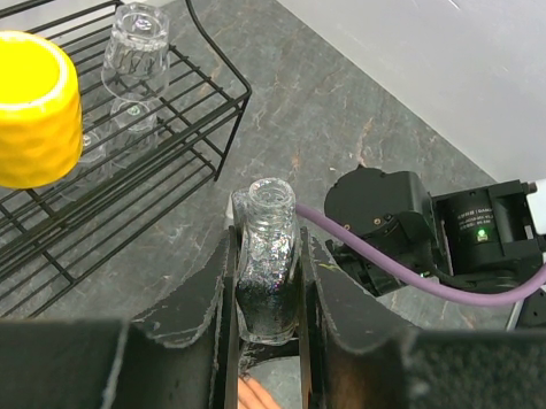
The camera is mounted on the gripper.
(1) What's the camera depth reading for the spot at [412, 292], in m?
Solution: 0.597
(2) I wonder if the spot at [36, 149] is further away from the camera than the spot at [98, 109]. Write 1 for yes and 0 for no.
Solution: 0
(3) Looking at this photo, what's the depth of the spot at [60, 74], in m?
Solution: 0.309
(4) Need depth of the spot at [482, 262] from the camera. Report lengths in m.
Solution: 0.324
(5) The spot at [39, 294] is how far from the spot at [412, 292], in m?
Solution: 0.440
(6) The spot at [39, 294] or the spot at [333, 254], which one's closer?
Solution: spot at [333, 254]
